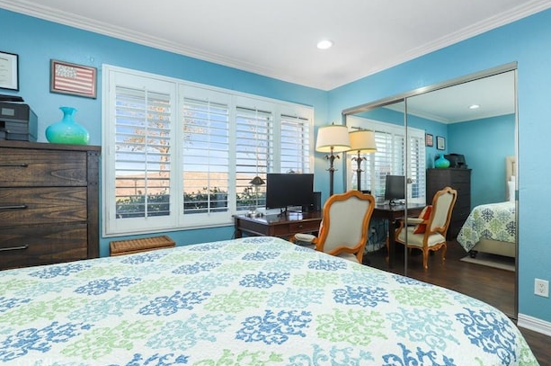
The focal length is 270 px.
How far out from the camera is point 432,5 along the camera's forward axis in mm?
2156

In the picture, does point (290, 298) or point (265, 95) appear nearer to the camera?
point (290, 298)

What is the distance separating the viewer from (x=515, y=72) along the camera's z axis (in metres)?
2.23

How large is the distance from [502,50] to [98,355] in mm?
3244

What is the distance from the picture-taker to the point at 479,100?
2.52m

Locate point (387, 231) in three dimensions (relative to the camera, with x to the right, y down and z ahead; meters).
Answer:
(1.37, 0.59, 3.30)

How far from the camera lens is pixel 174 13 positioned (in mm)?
2248

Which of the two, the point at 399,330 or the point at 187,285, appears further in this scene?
the point at 187,285

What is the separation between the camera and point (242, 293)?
0.88 m

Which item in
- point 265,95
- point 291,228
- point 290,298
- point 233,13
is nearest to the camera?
point 290,298

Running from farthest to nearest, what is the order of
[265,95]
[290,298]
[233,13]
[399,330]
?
[265,95] > [233,13] > [290,298] > [399,330]

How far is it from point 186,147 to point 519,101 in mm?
3011

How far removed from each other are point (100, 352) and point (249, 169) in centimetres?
275

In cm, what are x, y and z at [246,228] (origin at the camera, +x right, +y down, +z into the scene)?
(-32, 51, 303)

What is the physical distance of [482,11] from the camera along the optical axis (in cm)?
222

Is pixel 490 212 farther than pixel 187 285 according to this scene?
Yes

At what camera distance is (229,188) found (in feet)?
10.3

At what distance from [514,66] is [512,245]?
149 cm

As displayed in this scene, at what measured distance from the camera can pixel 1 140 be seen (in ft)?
5.44

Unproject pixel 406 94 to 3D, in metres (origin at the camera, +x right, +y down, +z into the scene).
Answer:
(1.46, -0.98, 3.00)

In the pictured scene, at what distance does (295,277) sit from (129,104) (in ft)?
7.83

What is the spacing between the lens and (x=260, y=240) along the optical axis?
166cm

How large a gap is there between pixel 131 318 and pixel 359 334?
0.58m
